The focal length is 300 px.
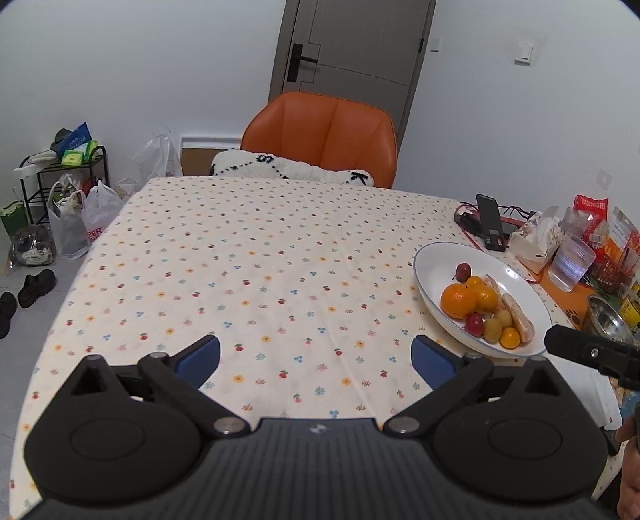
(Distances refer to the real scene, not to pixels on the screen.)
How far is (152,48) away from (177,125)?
52.0 centimetres

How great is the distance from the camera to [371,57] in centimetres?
142.9

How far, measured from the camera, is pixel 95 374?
72mm

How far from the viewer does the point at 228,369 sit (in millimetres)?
226

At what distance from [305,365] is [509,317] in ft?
0.806

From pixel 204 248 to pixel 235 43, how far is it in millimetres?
1537

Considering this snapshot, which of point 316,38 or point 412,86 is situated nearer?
point 316,38

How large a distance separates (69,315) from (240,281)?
7.70 inches

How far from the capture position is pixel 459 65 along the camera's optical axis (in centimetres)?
117.1

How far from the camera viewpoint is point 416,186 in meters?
1.674

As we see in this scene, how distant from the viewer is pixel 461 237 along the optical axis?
1.688 feet

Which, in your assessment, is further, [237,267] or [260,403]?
[237,267]

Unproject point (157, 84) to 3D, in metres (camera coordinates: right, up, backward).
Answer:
(-0.909, 1.040, -1.273)

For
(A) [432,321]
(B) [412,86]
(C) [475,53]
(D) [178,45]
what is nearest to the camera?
(A) [432,321]

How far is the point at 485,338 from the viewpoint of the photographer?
0.956ft

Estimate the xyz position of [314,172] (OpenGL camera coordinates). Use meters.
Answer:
(-0.008, 0.270, -0.817)

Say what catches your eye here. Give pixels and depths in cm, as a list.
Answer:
- orange chair (320, 136): 87.2 cm
- white cushion (292, 170): 81.0 cm
- white plastic bag (94, 224): 115.9 cm

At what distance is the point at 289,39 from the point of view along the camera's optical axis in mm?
1285
